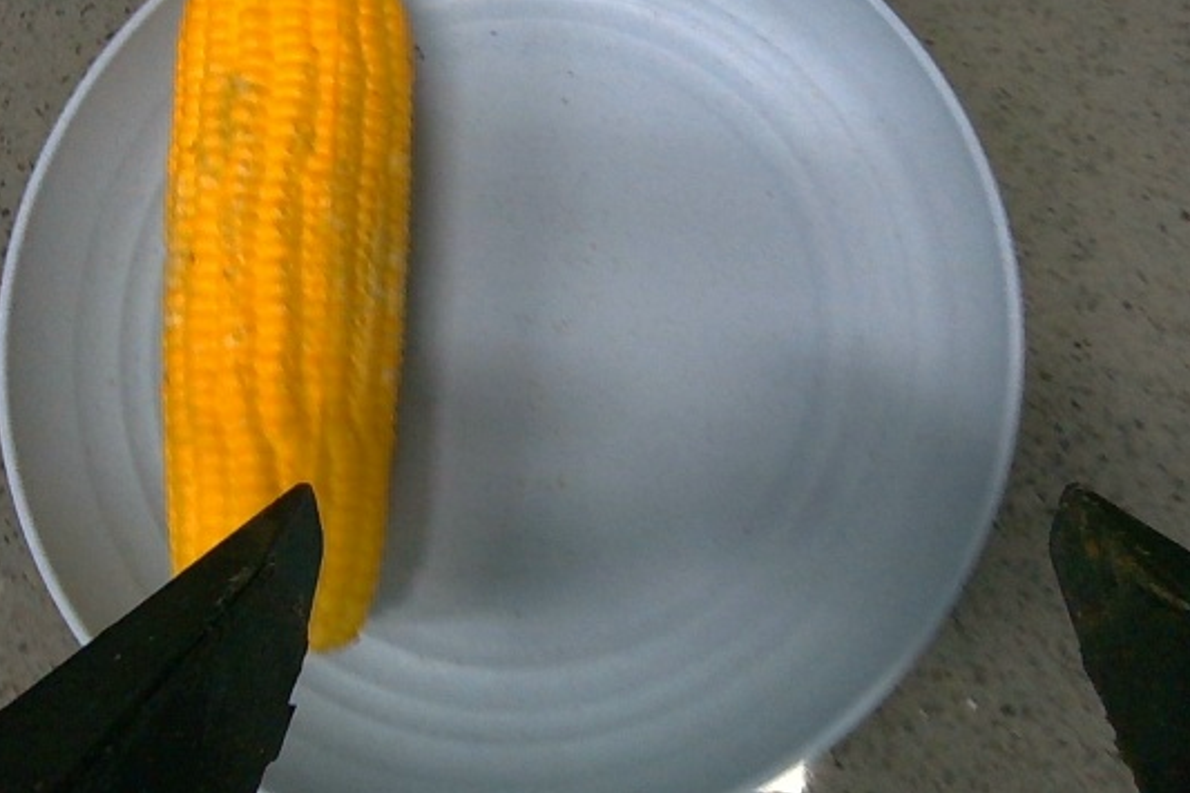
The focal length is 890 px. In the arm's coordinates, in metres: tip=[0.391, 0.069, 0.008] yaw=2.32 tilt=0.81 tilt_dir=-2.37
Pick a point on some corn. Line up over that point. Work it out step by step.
Corn: at (291, 141)
Spot straight below the gripper: (636, 536)
Error right in the picture: about -0.071 m
Error up in the picture: about 0.074 m
Picture right, in the arm's axes = (cos(yaw), sin(yaw)) = (cos(2.32), sin(2.32)) = (-0.681, 0.732)
Picture up, in the arm's axes = (-sin(yaw), cos(yaw)) = (-0.732, -0.681)
Move = error right * picture right + error up * picture up = -0.071 * (-0.681, 0.732) + 0.074 * (-0.732, -0.681) = (-0.006, -0.102) m
Target = tip + move = (0.391, 0.069) + (-0.006, -0.102) = (0.385, -0.033) m
Length of the move = sqrt((-0.006)^2 + (-0.102)^2) = 0.102 m
Already lined up (within 0.02 m)? 0.102 >= 0.02, so no
